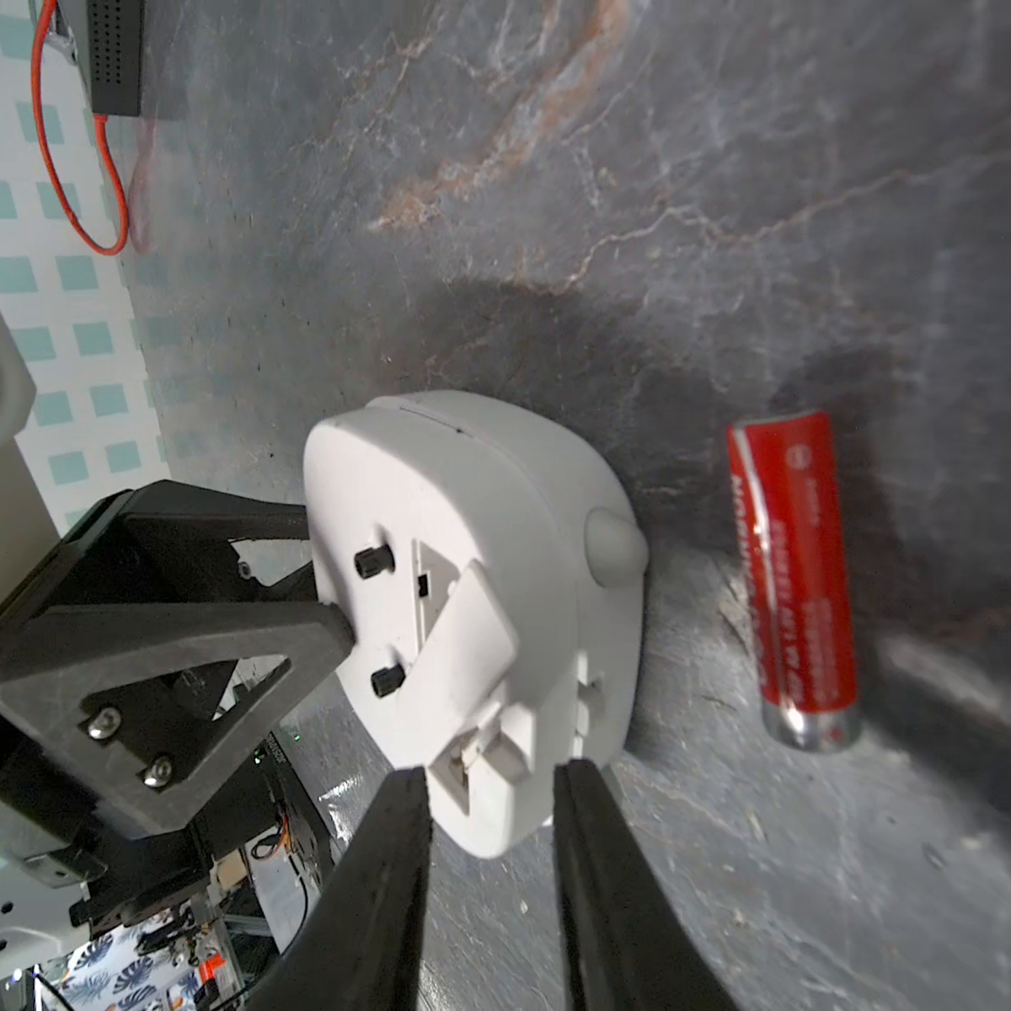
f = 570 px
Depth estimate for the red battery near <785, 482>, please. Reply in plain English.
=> Its depth is about 3.1 inches.
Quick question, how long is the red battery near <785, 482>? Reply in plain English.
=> I make the red battery near <785, 482> about 1.9 inches.
